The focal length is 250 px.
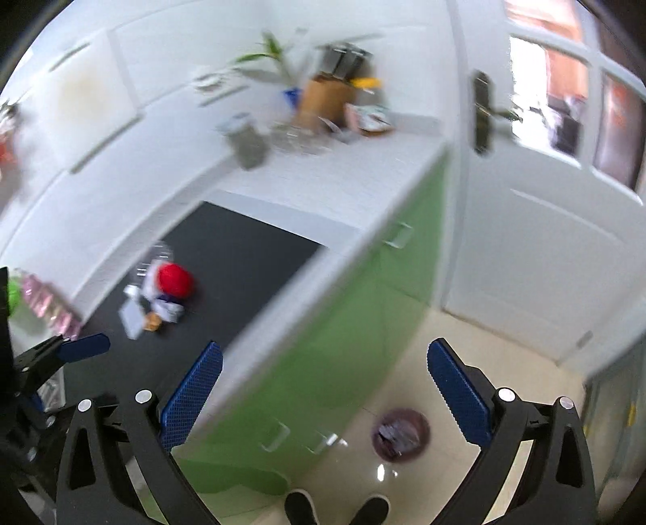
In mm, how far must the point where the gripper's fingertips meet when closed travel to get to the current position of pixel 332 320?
251

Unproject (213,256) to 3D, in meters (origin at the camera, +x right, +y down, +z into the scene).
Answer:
(-0.201, -0.032, 0.419)

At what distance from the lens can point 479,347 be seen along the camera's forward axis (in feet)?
3.094

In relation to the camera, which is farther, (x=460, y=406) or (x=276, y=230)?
(x=276, y=230)

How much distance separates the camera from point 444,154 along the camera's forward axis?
20.54 inches

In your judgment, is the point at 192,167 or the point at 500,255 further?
the point at 500,255

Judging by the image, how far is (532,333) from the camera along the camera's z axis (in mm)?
770

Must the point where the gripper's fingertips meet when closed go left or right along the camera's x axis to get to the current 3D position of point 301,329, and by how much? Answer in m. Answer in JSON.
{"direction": "left", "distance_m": 0.031}

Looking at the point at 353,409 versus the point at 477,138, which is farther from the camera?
the point at 353,409

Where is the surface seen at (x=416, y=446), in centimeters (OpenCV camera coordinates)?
(34.2, 64.0, 71.2)

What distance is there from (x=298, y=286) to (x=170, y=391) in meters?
0.262

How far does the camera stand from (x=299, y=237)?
0.390 metres

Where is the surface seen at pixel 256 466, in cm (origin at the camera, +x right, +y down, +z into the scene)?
(-14.6, 41.2, 39.9)

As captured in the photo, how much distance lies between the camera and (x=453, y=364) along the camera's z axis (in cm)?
8.1

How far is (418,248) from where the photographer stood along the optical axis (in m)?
0.608

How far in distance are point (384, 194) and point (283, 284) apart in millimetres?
242

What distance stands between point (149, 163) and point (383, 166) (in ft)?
1.938

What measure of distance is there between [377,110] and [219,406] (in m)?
0.714

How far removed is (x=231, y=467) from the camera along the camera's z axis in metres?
0.322

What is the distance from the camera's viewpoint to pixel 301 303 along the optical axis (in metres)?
0.306

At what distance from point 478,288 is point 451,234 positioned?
0.273m

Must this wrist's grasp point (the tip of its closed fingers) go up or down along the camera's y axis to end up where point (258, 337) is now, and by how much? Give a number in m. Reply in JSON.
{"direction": "down", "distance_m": 0.040}

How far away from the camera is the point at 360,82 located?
503mm

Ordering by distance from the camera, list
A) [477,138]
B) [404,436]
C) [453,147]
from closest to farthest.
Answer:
[477,138], [453,147], [404,436]

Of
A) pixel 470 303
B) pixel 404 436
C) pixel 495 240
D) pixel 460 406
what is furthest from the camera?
pixel 470 303

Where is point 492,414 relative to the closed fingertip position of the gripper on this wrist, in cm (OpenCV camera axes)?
(5.2, 0.8, -7.4)

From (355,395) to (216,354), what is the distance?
72.1 centimetres
